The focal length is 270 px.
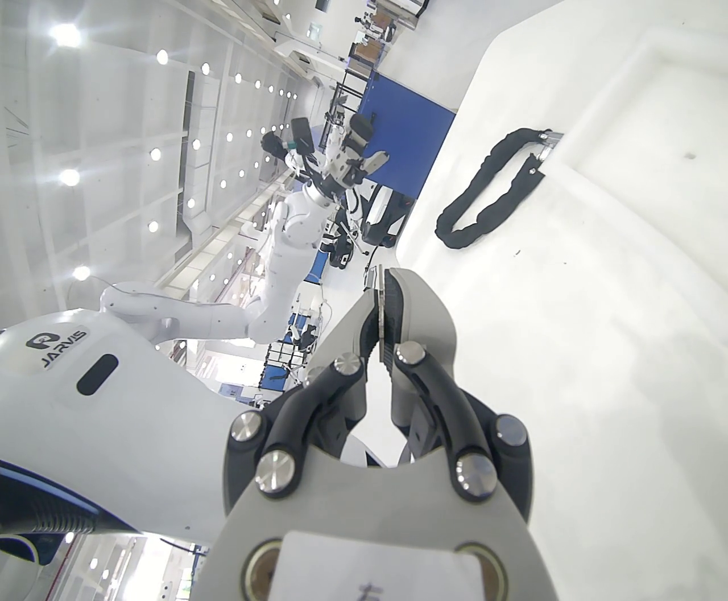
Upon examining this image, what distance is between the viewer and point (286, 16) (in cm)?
527.0

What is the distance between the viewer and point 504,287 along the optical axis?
36.6cm

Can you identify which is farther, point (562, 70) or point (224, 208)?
point (224, 208)

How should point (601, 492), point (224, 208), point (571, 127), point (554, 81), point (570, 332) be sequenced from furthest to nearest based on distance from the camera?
point (224, 208), point (554, 81), point (571, 127), point (570, 332), point (601, 492)

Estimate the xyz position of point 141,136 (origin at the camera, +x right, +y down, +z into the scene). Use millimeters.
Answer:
(-3109, -2076, 3561)

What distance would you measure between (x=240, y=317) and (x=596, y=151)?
66.5 cm

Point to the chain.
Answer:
[490,193]

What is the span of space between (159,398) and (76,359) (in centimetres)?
11.9

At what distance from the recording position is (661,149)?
0.23 meters

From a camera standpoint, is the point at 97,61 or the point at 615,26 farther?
the point at 97,61

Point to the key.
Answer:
(380,301)

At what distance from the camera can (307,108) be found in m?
6.07

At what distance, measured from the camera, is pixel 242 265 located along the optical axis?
574.9 centimetres

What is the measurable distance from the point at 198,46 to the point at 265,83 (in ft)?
6.61

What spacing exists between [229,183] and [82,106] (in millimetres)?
3206

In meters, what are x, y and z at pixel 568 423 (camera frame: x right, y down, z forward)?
(0.178, 0.121, 0.237)

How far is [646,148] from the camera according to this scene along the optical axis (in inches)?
9.54

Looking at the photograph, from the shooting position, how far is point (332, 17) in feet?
16.84

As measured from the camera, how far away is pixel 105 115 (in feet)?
9.72
